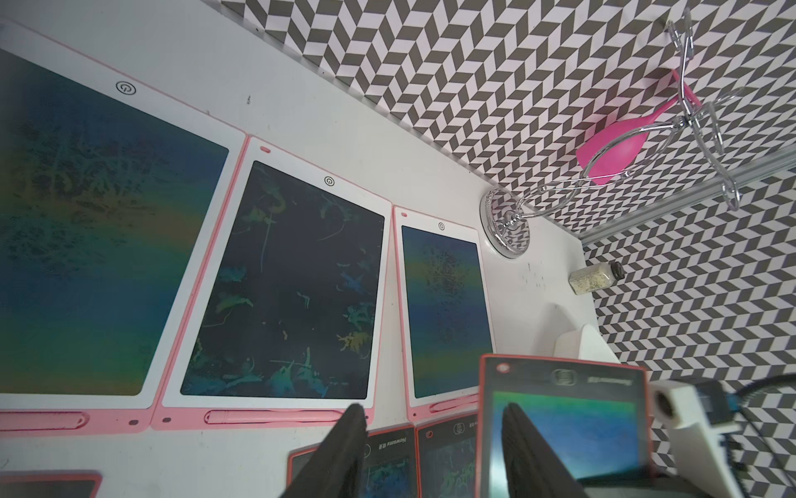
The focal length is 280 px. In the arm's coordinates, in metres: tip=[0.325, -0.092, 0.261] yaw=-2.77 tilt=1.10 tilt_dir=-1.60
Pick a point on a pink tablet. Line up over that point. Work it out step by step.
Pink tablet: at (117, 170)
Spot straight below the gripper: (264, 422)
Offset right in the picture ~ -0.168 m
Offset up in the picture ~ 0.189 m
Picture right, in the arm's axes = (cos(yaw), sin(yaw)) = (cos(-2.77), sin(-2.77)) = (-0.932, -0.363)
Picture up, in the arm's axes = (-sin(yaw), cos(yaw)) = (0.363, -0.932)
Move = offset right * picture right + offset up * picture up = -0.168 * (-0.932, -0.363) + 0.189 * (0.363, -0.932) = (0.225, -0.115) m
Target = tip + move = (0.325, -0.092) + (0.225, -0.115) = (0.550, -0.207) m
Length of the move = sqrt(0.225**2 + (-0.115)**2) = 0.253 m
Already lined up (within 0.02 m)? 0.253 >= 0.02, so no
